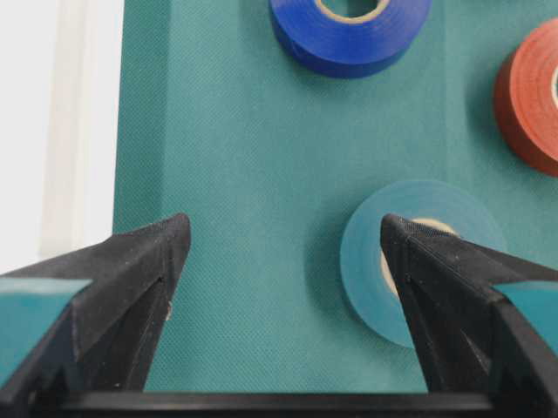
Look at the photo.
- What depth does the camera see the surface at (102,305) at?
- 108 mm.
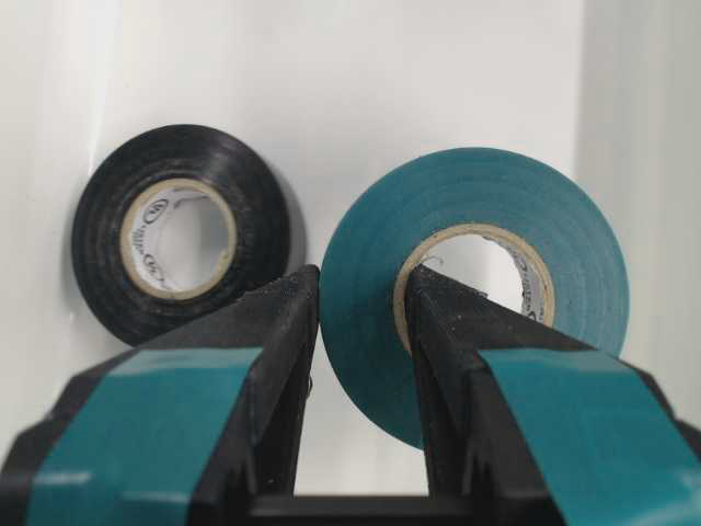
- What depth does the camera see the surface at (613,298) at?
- 138 mm.
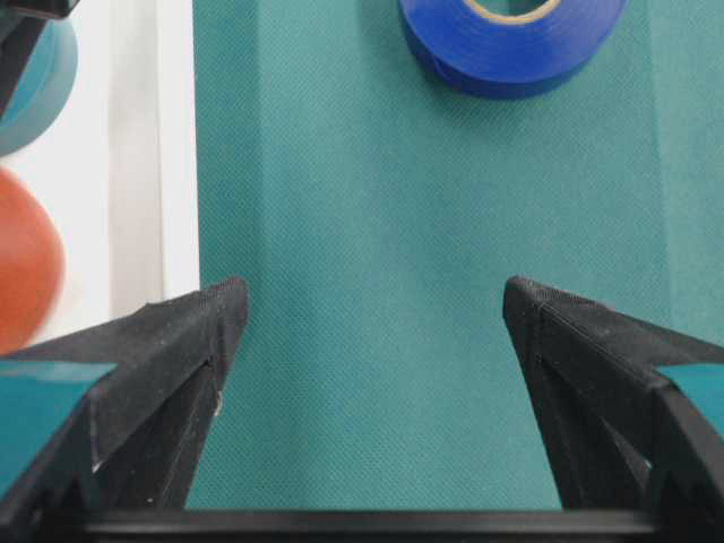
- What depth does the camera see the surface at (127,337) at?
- 120 mm.
